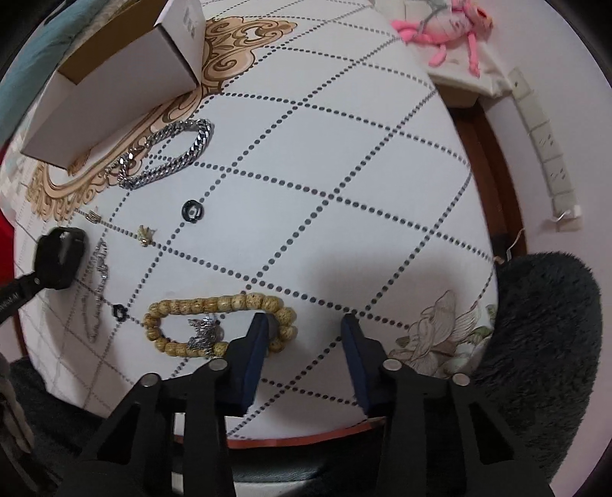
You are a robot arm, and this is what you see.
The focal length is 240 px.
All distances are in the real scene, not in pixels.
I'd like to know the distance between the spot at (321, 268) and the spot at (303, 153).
6.7 cm
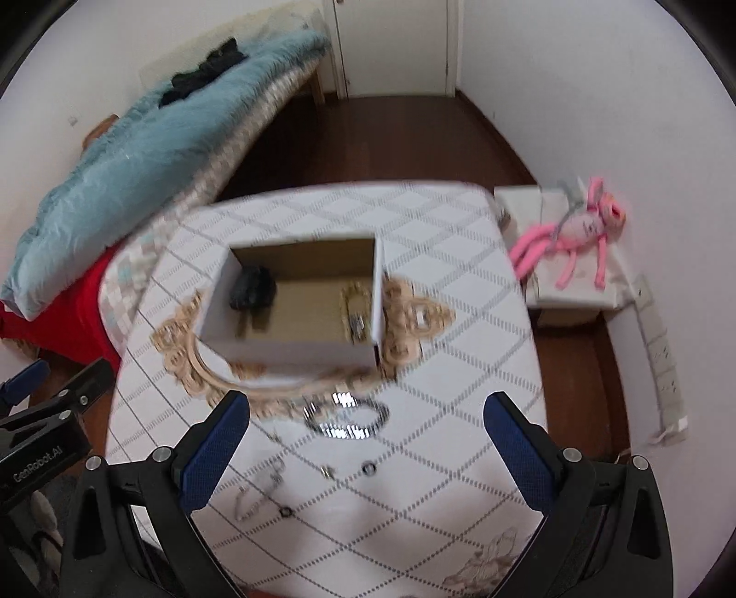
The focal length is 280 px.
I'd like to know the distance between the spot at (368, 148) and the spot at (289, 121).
78.2 cm
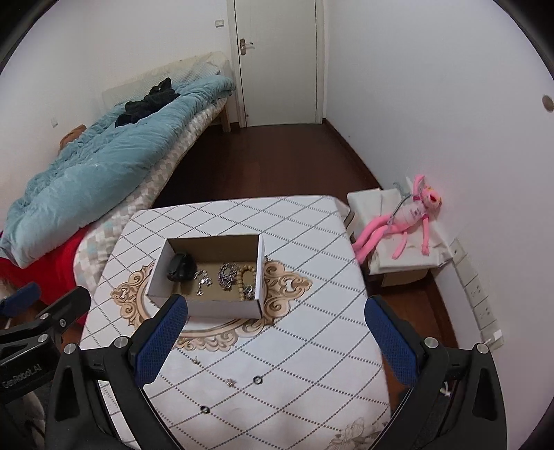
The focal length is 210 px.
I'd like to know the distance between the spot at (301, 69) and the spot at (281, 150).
100.1 cm
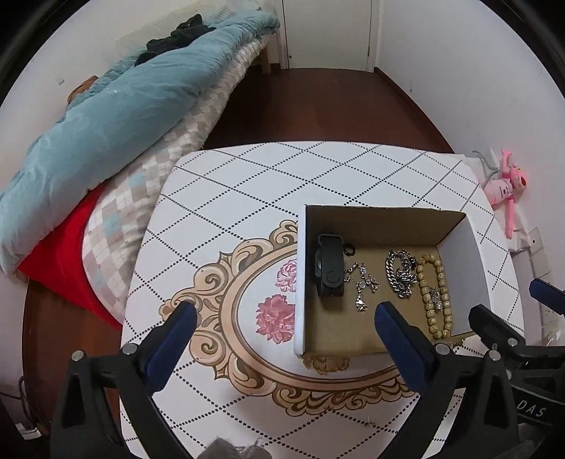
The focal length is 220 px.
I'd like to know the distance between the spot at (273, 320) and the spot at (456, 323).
19.8 cm
